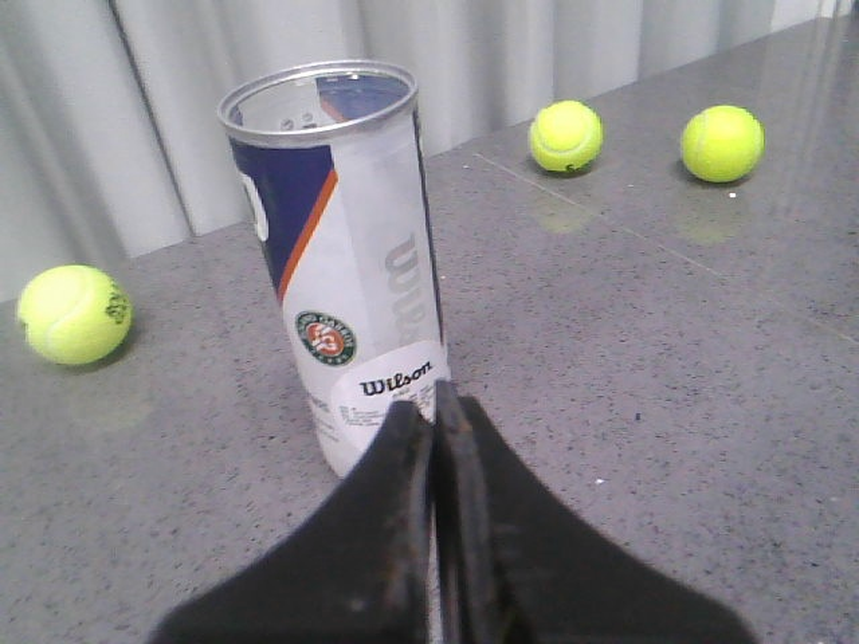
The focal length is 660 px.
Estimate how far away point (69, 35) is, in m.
0.48
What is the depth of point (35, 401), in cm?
43.7
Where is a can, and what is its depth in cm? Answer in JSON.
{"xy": [324, 134], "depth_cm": 22.2}
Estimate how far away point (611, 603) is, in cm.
6.1
